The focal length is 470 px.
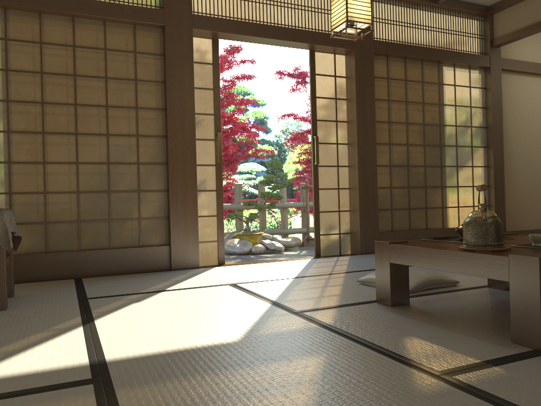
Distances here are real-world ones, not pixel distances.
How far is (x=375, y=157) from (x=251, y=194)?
641cm

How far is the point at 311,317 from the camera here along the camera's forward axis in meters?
2.35

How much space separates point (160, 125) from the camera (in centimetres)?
431

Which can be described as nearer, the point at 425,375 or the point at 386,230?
the point at 425,375

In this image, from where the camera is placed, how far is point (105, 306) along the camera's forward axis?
2.74 m

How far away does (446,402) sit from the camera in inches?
52.3

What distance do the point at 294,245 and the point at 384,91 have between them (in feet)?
8.45

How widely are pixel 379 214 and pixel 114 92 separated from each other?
306 cm

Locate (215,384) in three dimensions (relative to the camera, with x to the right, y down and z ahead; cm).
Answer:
(-18, 58, 151)

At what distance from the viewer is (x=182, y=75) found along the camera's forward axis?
169 inches

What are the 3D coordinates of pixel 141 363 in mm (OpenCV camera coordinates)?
(-474, 592, 1725)

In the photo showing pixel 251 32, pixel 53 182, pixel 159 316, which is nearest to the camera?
pixel 159 316

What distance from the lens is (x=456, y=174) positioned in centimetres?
578

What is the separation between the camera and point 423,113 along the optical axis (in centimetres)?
557

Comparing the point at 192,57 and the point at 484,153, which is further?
the point at 484,153

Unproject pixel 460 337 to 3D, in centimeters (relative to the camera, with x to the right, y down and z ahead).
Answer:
(79, 56, 194)

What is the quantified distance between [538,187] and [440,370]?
5.72 m

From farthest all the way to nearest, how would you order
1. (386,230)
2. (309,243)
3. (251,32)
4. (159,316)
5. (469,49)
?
1. (309,243)
2. (469,49)
3. (386,230)
4. (251,32)
5. (159,316)

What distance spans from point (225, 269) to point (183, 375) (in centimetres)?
257

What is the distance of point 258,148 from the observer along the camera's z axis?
37.5ft

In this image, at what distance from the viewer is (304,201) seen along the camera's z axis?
754 cm

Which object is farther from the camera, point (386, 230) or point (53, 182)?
point (386, 230)

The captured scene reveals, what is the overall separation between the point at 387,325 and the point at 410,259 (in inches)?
15.6
